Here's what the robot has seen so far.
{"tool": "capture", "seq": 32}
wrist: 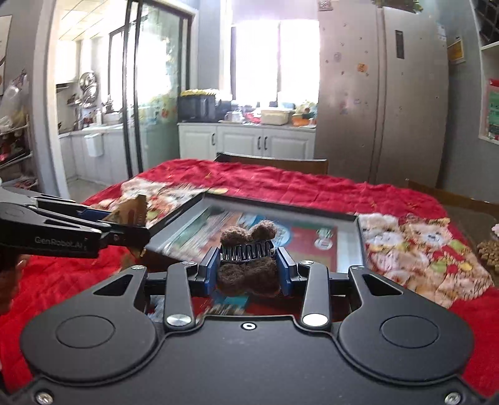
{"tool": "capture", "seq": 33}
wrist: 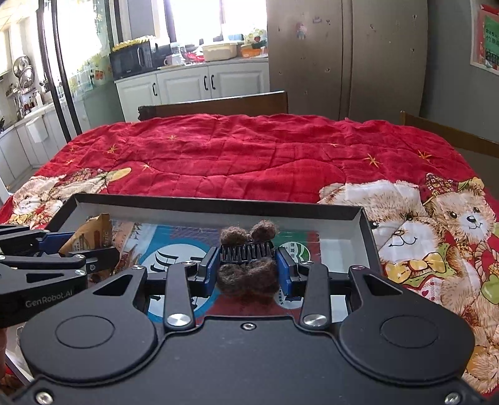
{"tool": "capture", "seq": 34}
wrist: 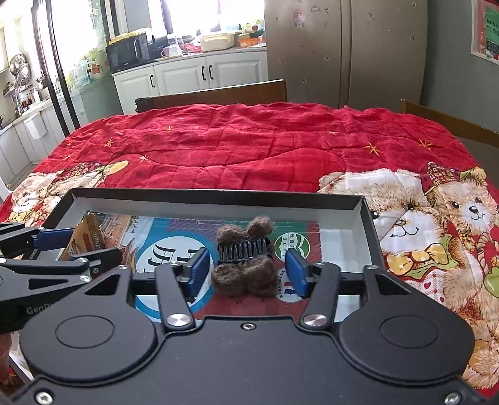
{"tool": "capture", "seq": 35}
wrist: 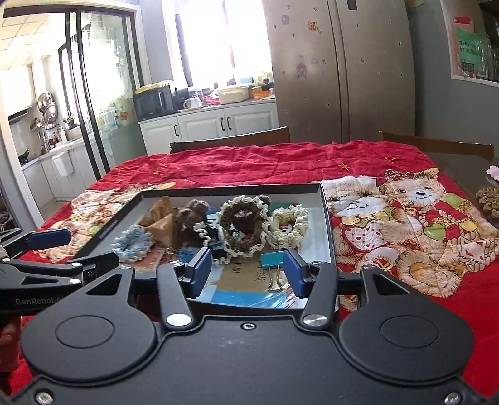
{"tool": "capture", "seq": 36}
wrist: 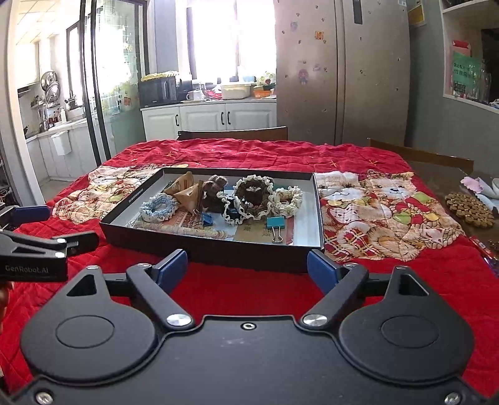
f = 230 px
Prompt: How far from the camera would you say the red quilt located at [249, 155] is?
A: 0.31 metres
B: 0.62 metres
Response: B: 0.62 metres

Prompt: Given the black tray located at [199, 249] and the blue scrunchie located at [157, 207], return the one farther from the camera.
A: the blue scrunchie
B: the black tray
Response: A: the blue scrunchie

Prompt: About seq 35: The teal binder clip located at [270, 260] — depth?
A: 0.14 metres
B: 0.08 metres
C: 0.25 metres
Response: C: 0.25 metres

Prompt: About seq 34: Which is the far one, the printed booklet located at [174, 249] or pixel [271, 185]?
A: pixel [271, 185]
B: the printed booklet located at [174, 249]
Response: A: pixel [271, 185]

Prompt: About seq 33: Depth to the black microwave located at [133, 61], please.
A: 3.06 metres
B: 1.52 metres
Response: B: 1.52 metres

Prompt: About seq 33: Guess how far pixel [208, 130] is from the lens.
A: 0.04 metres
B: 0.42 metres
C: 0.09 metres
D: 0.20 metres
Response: B: 0.42 metres

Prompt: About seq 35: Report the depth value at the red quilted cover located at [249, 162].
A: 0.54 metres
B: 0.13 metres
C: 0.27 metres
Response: A: 0.54 metres

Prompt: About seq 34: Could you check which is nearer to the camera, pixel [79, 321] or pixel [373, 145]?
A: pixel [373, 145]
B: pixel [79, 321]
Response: B: pixel [79, 321]

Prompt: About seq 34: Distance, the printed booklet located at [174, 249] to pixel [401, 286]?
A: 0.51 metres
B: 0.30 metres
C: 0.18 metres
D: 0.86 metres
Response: C: 0.18 metres

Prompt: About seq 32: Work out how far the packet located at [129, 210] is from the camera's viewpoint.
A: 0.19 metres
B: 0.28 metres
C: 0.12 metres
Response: A: 0.19 metres

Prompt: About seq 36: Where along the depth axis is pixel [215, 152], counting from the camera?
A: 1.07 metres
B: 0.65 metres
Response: B: 0.65 metres

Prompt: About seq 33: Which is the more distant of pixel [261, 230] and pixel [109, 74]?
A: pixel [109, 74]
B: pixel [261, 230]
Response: A: pixel [109, 74]

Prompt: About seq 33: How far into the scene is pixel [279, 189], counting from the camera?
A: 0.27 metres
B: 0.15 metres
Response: A: 0.27 metres

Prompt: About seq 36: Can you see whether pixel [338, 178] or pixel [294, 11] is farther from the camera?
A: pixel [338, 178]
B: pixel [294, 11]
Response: B: pixel [294, 11]

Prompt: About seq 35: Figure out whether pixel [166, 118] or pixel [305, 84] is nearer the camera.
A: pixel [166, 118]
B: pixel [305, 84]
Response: B: pixel [305, 84]

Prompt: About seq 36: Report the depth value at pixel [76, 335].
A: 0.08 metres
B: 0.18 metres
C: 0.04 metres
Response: C: 0.04 metres

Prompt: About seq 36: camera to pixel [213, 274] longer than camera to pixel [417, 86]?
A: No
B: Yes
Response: A: No

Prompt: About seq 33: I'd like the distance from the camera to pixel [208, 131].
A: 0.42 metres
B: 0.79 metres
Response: A: 0.42 metres

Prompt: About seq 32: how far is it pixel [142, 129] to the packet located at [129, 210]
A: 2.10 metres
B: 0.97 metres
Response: A: 2.10 metres

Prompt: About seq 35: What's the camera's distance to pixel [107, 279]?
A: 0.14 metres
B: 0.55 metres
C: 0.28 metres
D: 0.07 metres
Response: D: 0.07 metres

